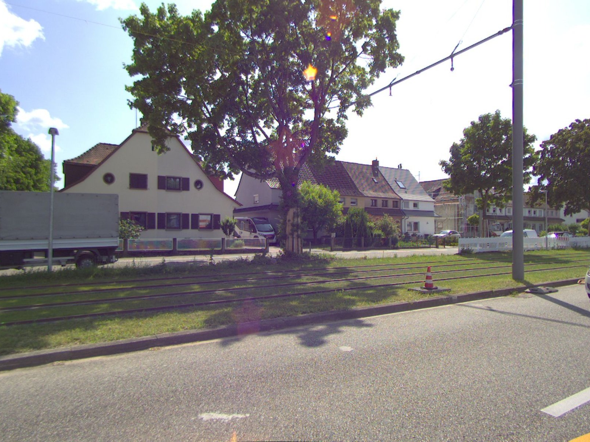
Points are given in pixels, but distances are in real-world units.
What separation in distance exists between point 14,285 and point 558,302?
13077mm

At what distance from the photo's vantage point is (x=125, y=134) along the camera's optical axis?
26146mm

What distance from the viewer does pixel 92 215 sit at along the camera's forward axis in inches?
508

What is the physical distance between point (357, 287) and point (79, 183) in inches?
898

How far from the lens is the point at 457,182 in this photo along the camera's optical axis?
27.1 m

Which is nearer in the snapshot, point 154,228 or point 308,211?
point 154,228

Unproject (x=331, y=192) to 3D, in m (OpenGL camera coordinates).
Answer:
(3.60, 2.68, -36.22)

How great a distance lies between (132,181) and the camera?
86.8 feet

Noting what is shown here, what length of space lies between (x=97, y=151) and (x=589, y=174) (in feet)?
140

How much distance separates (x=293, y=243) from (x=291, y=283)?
763cm

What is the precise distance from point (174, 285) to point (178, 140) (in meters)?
20.9

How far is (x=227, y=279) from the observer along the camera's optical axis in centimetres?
1082

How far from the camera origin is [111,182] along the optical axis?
25.7 m

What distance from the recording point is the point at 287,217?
703 inches

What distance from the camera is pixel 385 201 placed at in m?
46.7

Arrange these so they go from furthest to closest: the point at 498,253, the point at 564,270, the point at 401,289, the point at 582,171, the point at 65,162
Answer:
the point at 582,171 → the point at 65,162 → the point at 498,253 → the point at 564,270 → the point at 401,289

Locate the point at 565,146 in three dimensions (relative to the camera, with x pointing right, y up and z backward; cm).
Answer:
(2518, 664, -3482)

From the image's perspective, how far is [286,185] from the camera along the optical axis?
59.1 ft

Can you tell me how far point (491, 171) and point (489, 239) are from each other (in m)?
4.59

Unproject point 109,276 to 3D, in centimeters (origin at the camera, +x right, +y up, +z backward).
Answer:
(-578, -166, -1110)

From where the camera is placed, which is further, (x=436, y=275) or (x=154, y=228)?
(x=154, y=228)

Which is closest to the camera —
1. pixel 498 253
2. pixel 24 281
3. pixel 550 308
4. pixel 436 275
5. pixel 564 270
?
pixel 550 308

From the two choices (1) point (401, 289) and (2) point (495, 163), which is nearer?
(1) point (401, 289)
